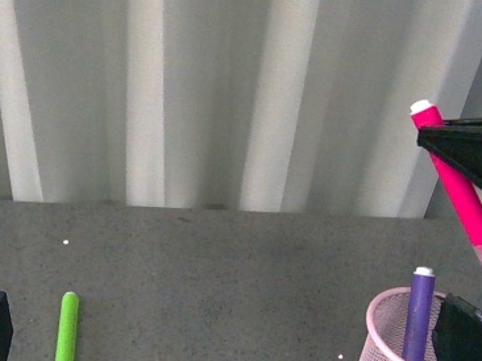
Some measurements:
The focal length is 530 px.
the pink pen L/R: Right
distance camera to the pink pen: 295 millimeters
